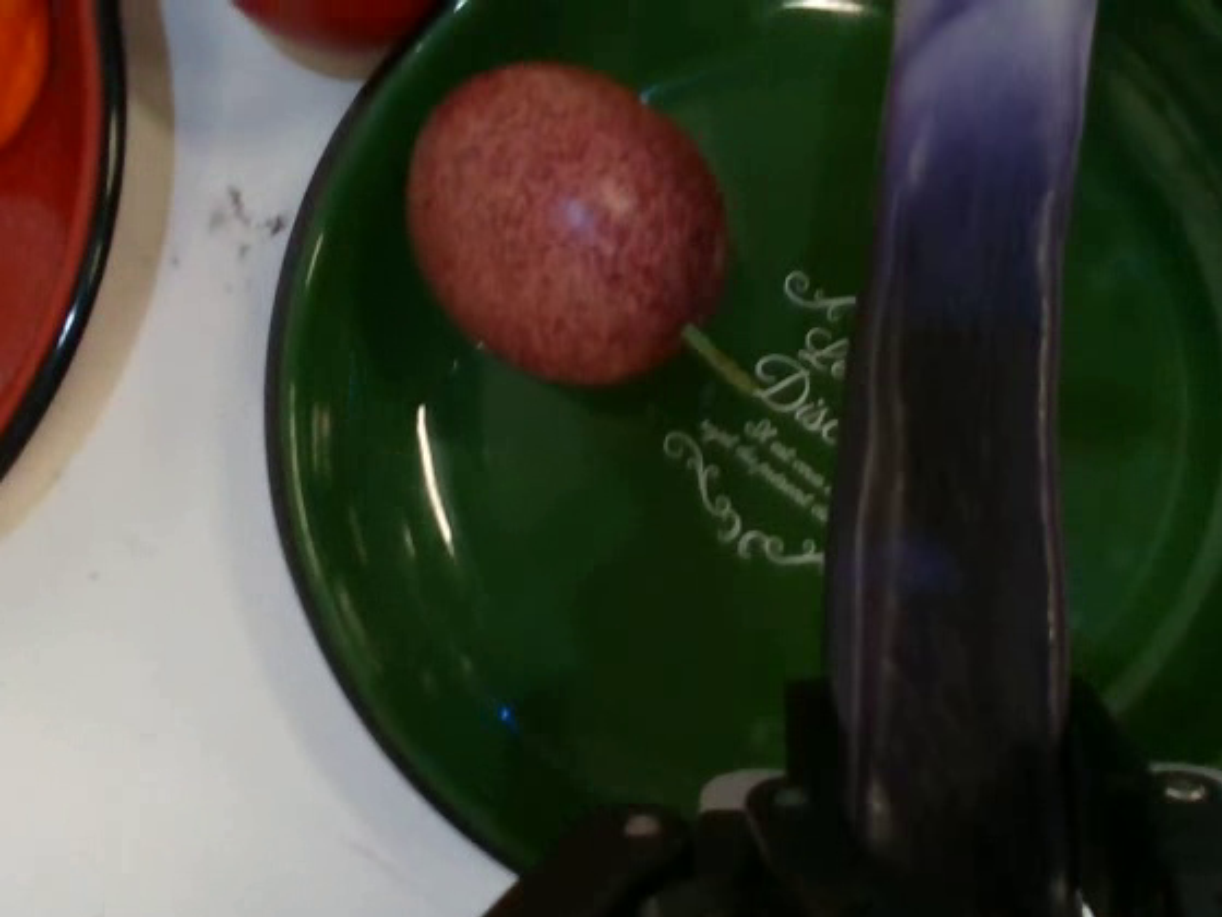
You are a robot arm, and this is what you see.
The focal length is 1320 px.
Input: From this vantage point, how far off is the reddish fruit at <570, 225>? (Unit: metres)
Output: 0.251 m.
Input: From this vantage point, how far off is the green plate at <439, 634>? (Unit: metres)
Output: 0.301 m.
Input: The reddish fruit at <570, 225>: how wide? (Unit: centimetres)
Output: 6.6 cm.
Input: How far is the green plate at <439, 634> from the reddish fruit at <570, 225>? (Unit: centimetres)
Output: 10.2 cm.
